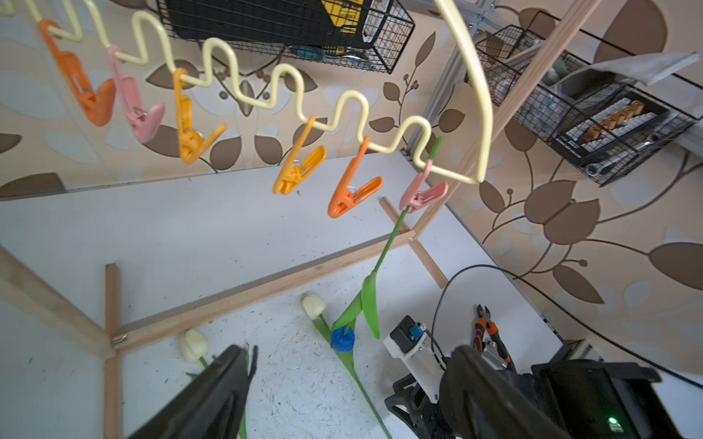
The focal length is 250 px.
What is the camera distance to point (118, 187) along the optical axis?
20.36 inches

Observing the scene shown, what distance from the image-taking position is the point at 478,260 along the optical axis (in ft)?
2.225

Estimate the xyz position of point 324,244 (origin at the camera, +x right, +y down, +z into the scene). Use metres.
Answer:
(-0.061, 0.056, 0.573)

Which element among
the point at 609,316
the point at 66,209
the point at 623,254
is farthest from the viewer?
the point at 609,316

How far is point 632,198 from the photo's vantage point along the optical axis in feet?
1.657

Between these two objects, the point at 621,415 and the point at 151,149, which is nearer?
the point at 621,415

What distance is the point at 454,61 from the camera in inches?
28.95

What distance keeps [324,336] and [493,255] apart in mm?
606

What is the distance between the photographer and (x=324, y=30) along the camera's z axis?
0.356m

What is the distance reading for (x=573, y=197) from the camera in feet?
1.924

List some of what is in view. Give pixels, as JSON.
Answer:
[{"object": "pink end pin", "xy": [422, 196]}]

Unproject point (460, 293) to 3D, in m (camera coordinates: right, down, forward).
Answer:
(0.265, 0.170, 0.592)

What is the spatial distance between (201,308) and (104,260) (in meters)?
0.205

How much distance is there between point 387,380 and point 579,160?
508 mm

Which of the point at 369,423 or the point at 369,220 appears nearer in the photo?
the point at 369,423

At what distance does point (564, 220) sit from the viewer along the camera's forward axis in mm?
610

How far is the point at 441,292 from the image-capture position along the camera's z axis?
57.8 centimetres

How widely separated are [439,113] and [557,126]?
43.6 centimetres
